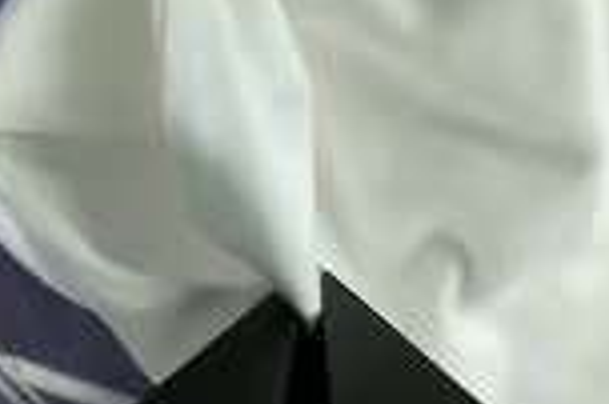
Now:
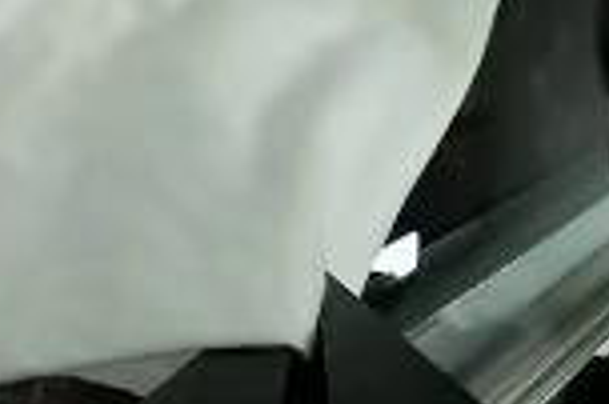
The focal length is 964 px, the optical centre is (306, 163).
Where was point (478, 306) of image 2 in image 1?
out of view
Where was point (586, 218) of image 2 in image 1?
out of view
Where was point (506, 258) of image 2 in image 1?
out of view
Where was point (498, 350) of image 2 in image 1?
out of view
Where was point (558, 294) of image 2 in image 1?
out of view
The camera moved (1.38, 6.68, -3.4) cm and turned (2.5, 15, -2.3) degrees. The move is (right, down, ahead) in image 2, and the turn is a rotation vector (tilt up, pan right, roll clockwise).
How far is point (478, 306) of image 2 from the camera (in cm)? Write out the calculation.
Same point in image 1: out of view, so can't triangulate
Depth by eye ~ 53.4 cm
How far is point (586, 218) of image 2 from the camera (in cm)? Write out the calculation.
Same point in image 1: out of view, so can't triangulate
Depth by eye ~ 62.9 cm
